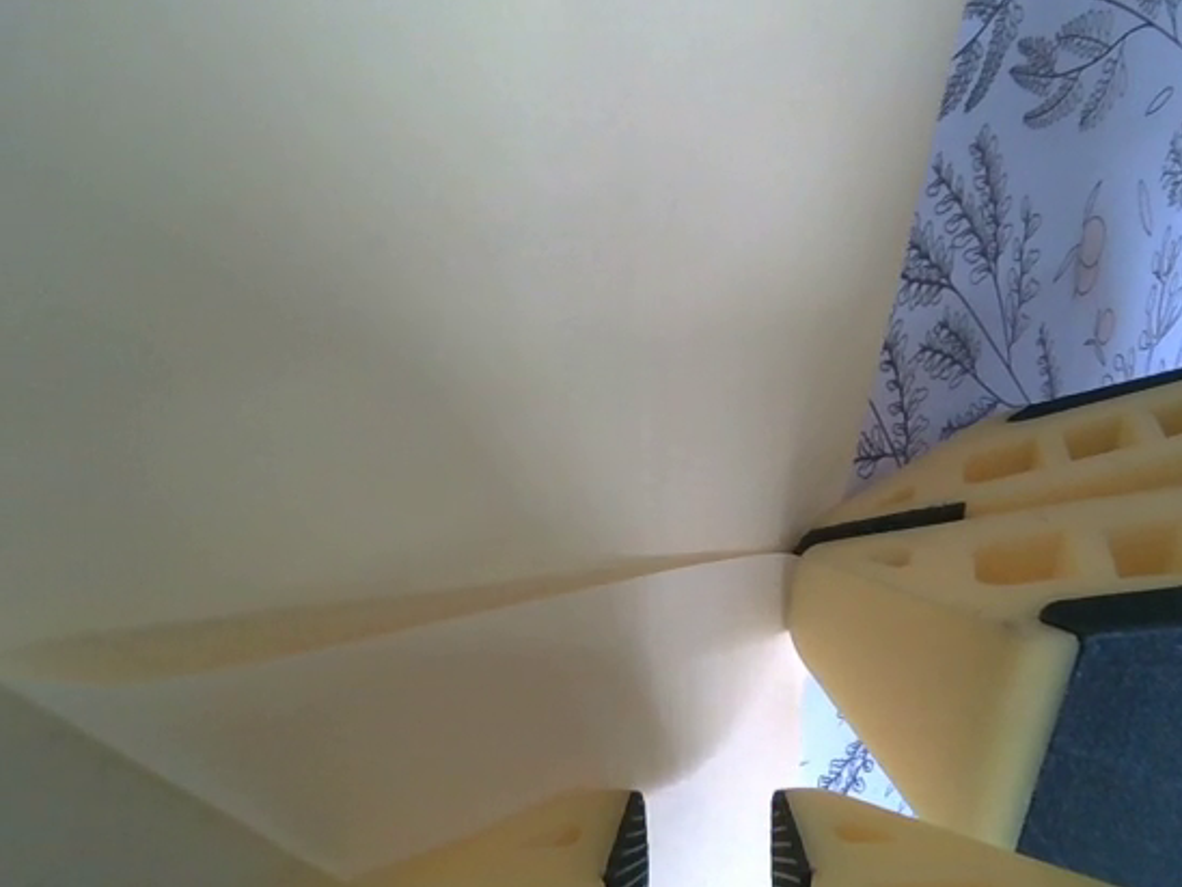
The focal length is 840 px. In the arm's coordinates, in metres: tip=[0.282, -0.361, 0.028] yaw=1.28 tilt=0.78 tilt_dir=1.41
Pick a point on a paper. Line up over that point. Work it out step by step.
Paper: pixel (430, 322)
Spot straight below the gripper: (636, 775)
Error right in the image: about -0.020 m
Error up in the image: about 0.056 m
Image right, in the arm's axes = (cos(yaw), sin(yaw)) = (cos(1.28), sin(1.28)) = (0.287, 0.958)
Image up, in the arm's axes = (-sin(yaw), cos(yaw)) = (-0.958, 0.287)
Move = error right * image right + error up * image up = -0.020 * (0.287, 0.958) + 0.056 * (-0.958, 0.287) = (-0.059, -0.003) m
Target = tip + move = (0.282, -0.361) + (-0.059, -0.003) = (0.223, -0.364) m
Distance to move = sqrt((-0.059)^2 + (-0.003)^2) = 0.059 m
Lined up to begin with (within 0.02 m)? 0.059 >= 0.02, so no
